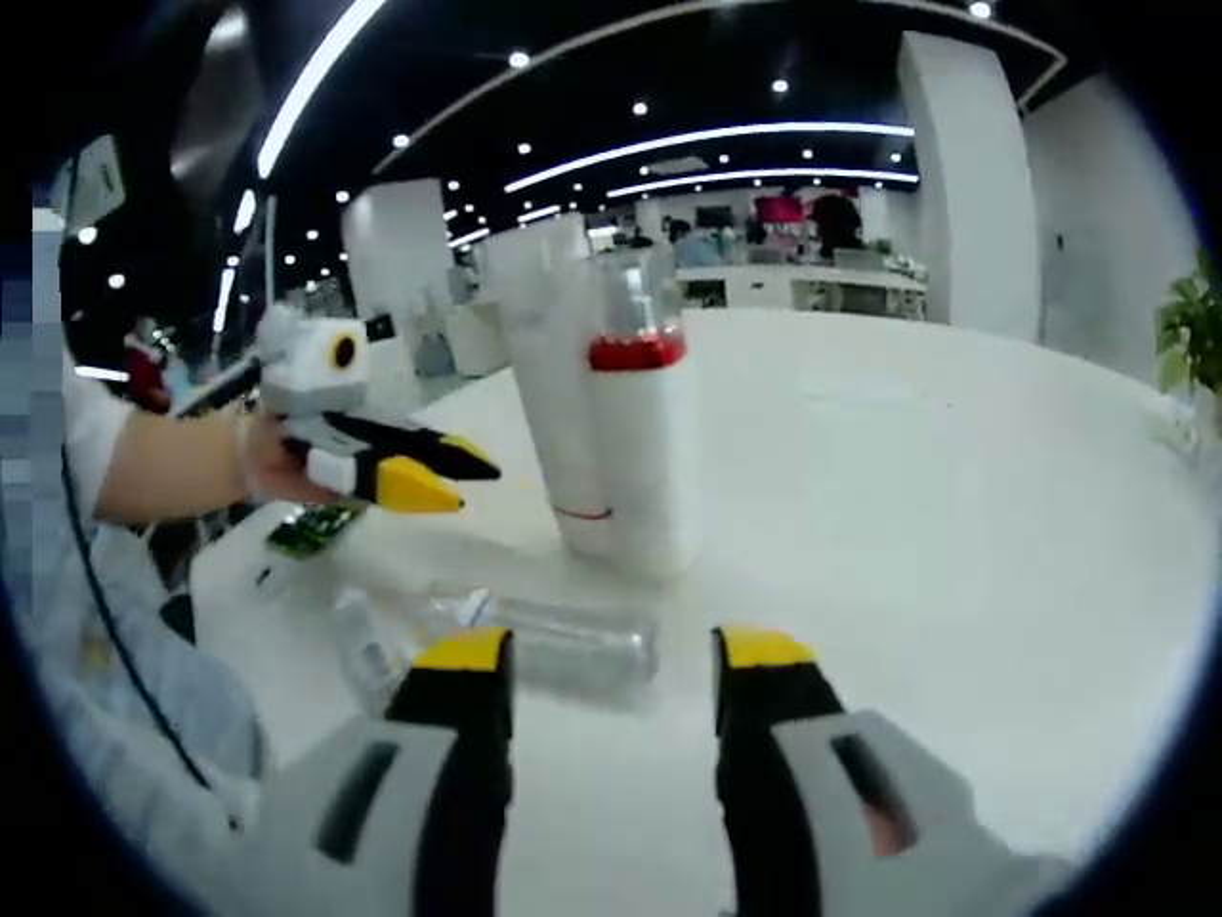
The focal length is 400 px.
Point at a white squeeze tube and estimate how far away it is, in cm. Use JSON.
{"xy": [642, 386], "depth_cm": 16.2}
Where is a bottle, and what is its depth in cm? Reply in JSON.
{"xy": [587, 654], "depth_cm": 15.4}
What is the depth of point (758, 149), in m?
3.797
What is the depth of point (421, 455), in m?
0.244
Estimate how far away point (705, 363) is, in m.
0.583
